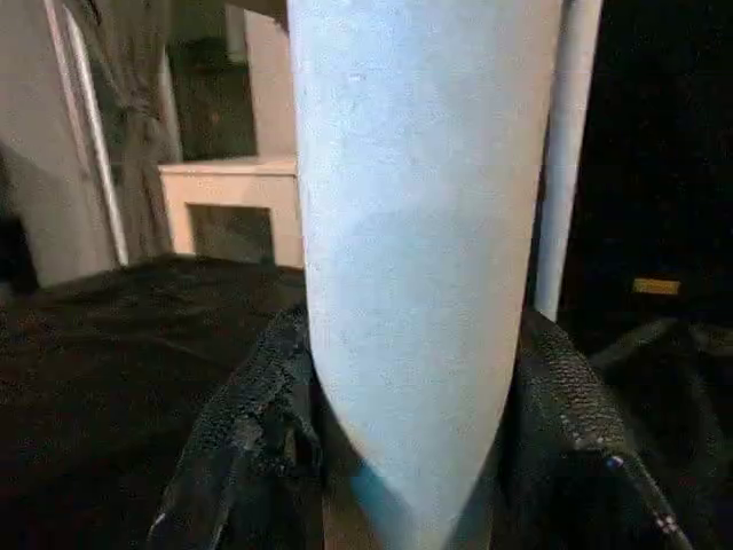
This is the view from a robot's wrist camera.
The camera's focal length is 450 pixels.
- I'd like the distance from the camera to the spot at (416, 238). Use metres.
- 0.063 metres
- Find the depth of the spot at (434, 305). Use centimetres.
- 6.5 centimetres
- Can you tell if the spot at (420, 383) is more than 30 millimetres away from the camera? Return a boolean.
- True
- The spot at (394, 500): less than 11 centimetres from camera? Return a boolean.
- True
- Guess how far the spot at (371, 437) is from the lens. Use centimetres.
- 7.4 centimetres
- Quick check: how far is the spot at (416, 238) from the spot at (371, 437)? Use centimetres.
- 3.4 centimetres
